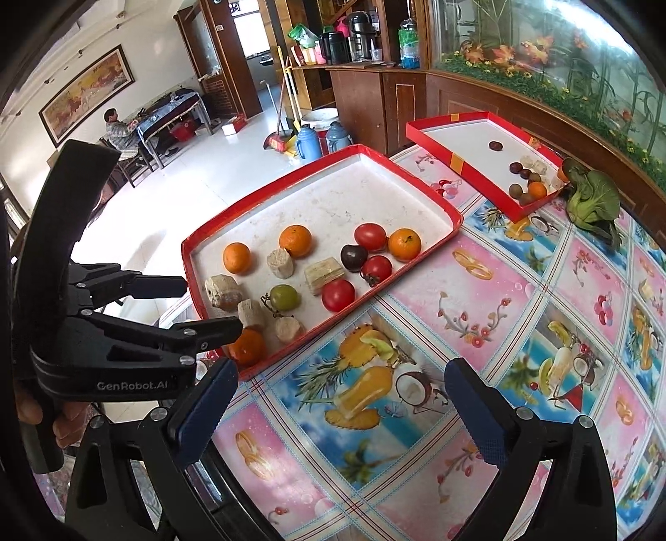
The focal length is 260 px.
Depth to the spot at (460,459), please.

6.3 inches

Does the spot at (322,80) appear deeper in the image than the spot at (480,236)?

Yes

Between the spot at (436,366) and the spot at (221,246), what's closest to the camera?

The spot at (436,366)

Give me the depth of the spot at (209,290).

9.4 inches

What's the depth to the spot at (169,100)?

92.3 inches

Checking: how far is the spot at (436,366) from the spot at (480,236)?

6.8 inches

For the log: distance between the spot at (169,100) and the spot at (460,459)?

174.5 inches

